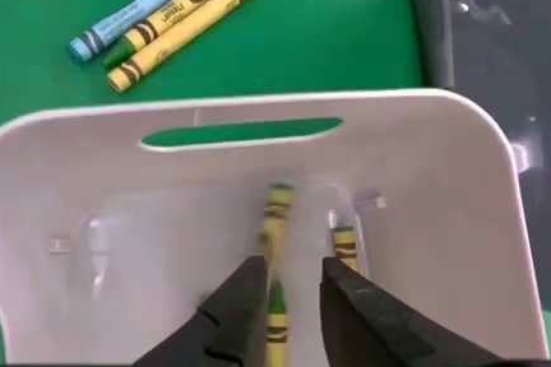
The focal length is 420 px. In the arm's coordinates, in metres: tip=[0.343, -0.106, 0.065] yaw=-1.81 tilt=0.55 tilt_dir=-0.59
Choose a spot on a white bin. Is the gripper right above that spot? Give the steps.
White bin: pixel (111, 186)
Where the gripper would land: (255, 276)
Error right in the picture ≈ -0.056 m
Error up in the picture ≈ 0.032 m
Picture right, in the arm's axes = (cos(yaw), sin(yaw)) = (cos(-1.81), sin(-1.81)) = (-0.237, -0.972)
Picture up, in the arm's axes = (-sin(yaw), cos(yaw)) = (0.972, -0.237)
Move = error right × picture right + error up × picture up = -0.056 × (-0.237, -0.972) + 0.032 × (0.972, -0.237) = (0.044, 0.047) m
Target = tip + move = (0.343, -0.106) + (0.044, 0.047) = (0.387, -0.059) m
Distance to move = √(0.044² + 0.047²) = 0.064 m
Lined up (within 0.02 m)? 0.064 ≥ 0.02, so no
